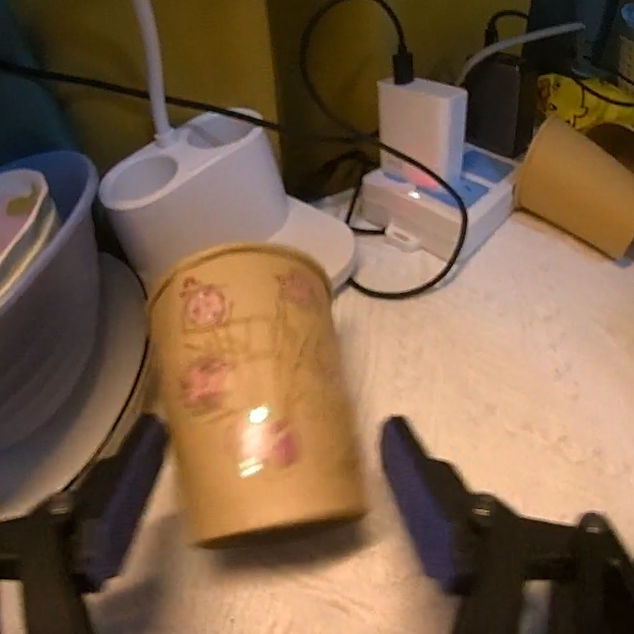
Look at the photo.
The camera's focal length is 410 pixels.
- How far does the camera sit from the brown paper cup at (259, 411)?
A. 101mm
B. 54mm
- A. 101mm
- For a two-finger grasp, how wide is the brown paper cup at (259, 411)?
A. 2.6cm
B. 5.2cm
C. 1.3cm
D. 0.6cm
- B. 5.2cm
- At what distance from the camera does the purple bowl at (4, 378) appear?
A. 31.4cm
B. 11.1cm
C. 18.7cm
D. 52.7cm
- B. 11.1cm
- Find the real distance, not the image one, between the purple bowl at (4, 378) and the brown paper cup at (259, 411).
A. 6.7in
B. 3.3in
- B. 3.3in
